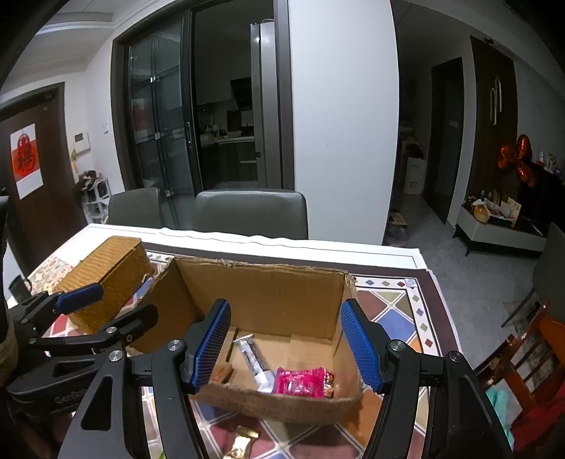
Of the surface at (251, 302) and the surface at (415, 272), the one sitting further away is the surface at (415, 272).
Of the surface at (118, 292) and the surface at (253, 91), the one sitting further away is the surface at (253, 91).
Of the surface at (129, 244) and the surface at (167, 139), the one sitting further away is the surface at (167, 139).
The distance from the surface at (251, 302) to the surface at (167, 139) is 166 cm.
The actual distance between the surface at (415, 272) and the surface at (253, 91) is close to 145 cm.
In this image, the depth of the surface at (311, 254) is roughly 53 cm.
